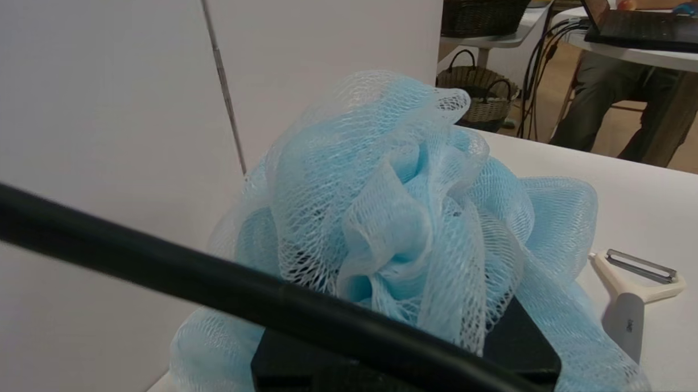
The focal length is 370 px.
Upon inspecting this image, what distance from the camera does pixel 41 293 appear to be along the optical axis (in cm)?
19.1

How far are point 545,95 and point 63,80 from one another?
183.4cm

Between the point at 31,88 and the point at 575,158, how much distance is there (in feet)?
1.86

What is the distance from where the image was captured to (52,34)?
17.1 centimetres

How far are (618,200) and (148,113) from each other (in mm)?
478

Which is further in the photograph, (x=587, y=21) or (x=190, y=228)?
(x=587, y=21)

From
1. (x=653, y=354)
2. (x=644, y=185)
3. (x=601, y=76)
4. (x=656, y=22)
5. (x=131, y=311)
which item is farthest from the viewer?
(x=601, y=76)

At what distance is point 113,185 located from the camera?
0.21 m

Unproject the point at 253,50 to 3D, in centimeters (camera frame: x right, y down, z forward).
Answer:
(-7.0, -10.7, 27.0)

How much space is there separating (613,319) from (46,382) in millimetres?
377

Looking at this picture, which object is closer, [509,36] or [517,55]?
[509,36]

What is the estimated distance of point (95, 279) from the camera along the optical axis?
0.701ft

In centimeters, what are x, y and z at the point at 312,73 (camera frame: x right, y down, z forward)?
(-3.3, -11.1, 33.2)

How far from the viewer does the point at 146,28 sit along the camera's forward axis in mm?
205

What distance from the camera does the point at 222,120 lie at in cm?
26.4

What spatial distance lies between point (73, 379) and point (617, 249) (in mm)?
458

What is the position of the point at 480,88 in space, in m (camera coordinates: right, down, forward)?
(0.560, -0.456, 1.552)

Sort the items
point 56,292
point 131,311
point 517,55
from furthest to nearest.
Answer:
point 517,55
point 131,311
point 56,292

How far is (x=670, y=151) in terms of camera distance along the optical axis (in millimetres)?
1069

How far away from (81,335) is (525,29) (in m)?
1.36

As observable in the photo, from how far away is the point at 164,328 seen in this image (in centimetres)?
26.7

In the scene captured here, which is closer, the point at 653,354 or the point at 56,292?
the point at 56,292

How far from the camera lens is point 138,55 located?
0.671 feet
